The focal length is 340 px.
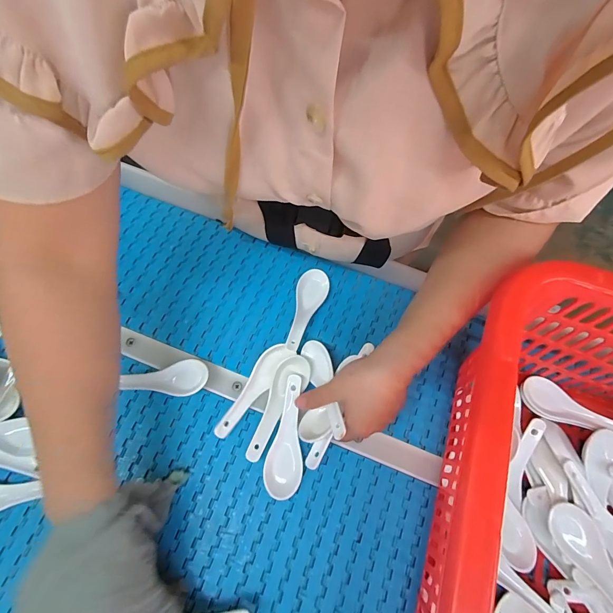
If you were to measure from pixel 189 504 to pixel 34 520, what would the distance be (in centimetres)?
15.8

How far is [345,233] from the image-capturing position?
34.2 centimetres

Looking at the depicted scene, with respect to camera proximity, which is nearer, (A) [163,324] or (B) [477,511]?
(B) [477,511]

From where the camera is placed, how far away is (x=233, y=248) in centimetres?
47.9

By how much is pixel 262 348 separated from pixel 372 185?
262 mm

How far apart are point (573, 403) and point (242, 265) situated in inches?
17.59

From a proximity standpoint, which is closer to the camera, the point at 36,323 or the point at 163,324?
the point at 36,323

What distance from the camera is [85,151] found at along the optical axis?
0.214m

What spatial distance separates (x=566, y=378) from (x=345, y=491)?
28.5 centimetres

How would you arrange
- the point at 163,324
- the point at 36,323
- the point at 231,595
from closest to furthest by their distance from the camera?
1. the point at 36,323
2. the point at 231,595
3. the point at 163,324

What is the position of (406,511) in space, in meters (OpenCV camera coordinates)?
(0.108, 0.222, 0.367)

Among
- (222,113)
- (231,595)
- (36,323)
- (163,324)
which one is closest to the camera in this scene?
(222,113)

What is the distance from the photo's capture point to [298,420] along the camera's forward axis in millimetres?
379

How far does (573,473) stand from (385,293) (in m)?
0.275

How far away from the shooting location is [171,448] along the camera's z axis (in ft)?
1.252

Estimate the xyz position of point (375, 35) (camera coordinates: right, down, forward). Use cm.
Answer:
(3.3, -13.0, 16.3)

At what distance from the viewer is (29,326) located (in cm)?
25.2

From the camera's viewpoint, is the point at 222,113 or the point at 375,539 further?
the point at 375,539

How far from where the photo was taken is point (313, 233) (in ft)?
1.157

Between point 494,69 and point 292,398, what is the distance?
1.072 ft

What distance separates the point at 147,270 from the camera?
464 mm

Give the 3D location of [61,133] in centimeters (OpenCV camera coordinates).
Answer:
(-14.5, -10.3, 20.1)

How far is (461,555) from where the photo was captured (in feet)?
0.679
